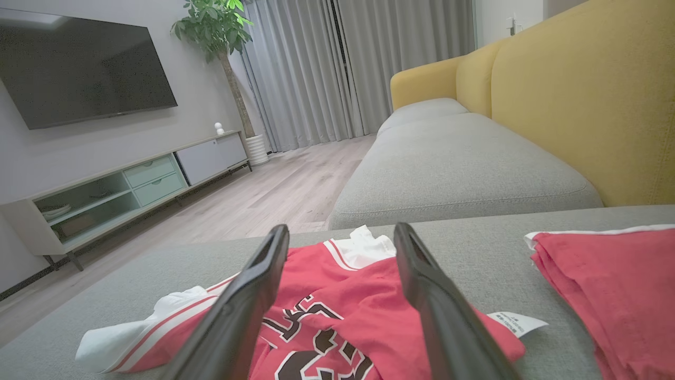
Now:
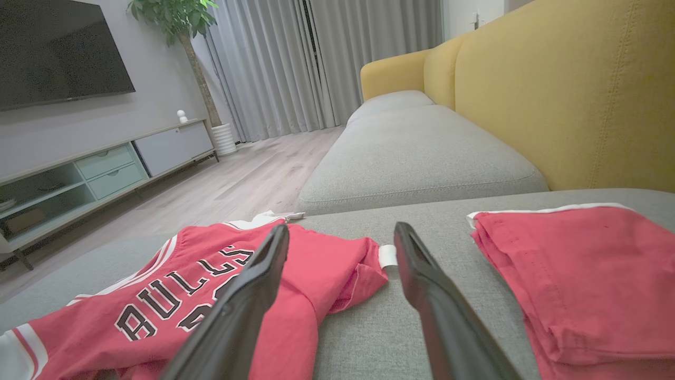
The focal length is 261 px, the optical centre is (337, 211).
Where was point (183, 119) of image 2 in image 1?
[220, 131]
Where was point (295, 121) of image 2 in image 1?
[324, 131]
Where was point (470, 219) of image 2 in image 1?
[528, 240]
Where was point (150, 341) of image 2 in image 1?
hidden
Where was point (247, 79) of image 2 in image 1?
[279, 92]
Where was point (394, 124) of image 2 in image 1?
[428, 134]
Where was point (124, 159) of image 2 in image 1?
[166, 168]
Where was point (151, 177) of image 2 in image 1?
[190, 186]
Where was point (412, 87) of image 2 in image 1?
[444, 95]
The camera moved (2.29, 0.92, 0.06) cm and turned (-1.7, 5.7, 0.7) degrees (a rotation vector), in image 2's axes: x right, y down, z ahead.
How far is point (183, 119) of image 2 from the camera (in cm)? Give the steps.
In image 1: (220, 131)
Lens distortion: small
With the camera's turn undone = (220, 131) rotated by (1.7, -5.7, -0.7) degrees = (185, 120)
Parallax in x = 185 - 183 = 2 px, too small to triangulate
Estimated depth ~ 273.2 cm
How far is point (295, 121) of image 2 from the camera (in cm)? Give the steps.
In image 1: (324, 131)
Lens distortion: small
With the camera's turn undone = (324, 131) rotated by (1.7, -5.7, -0.7) degrees = (296, 122)
Parallax in x = 296 - 295 = 1 px, too small to triangulate
Estimated depth ~ 364.3 cm
